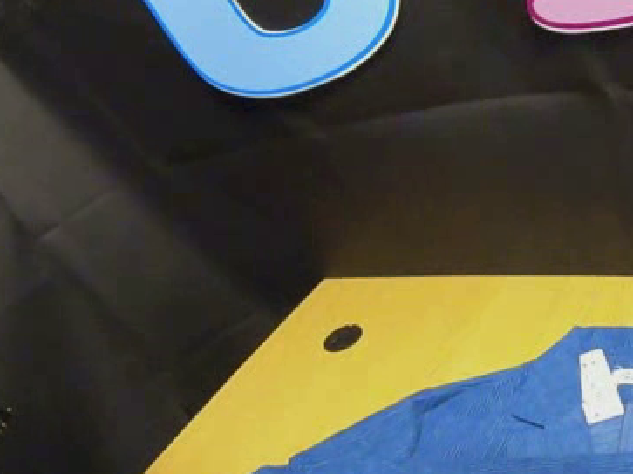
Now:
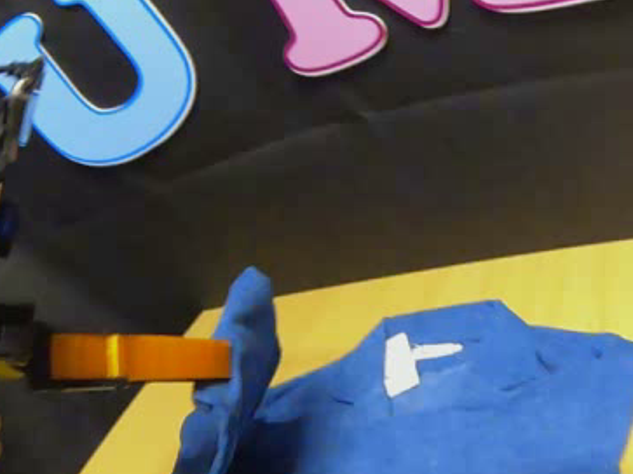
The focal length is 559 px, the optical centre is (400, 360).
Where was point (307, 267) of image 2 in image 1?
[475, 250]
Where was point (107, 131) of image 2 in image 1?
[267, 57]
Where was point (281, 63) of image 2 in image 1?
[520, 11]
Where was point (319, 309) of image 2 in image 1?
[481, 300]
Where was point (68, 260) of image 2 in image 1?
[178, 202]
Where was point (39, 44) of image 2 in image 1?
out of view
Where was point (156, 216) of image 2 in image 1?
[304, 167]
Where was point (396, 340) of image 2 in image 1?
[592, 357]
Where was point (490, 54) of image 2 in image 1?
out of view
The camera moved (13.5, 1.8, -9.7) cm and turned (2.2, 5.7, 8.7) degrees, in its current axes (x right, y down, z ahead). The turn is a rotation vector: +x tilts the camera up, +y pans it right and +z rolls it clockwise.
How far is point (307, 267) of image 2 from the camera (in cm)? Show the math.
Match in image 1: (475, 250)
Lens distortion: too large to triangulate
Depth ~ 77.6 cm
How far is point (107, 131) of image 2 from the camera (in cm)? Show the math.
Match in image 1: (267, 57)
Lens distortion: too large to triangulate
Depth ~ 59.6 cm
